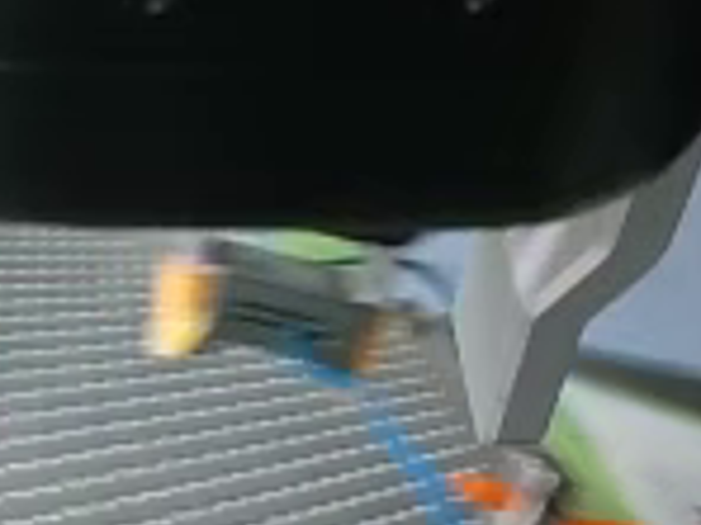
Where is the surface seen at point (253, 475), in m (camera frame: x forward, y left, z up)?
(0.554, 0.037, -0.082)

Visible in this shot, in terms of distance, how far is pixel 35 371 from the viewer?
562 mm

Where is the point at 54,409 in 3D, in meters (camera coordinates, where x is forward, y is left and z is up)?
(0.535, 0.111, -0.056)

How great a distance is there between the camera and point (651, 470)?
77.1 centimetres

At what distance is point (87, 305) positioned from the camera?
0.653m

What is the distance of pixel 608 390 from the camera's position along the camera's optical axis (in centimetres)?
89.1

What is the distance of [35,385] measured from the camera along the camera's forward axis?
54.9cm

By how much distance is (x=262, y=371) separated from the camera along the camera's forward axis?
668 mm

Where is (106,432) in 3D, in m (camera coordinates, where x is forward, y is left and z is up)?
(0.536, 0.091, -0.065)

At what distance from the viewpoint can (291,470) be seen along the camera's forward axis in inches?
22.52

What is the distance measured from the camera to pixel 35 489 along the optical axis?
0.471 metres

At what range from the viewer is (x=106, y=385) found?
22.75 inches
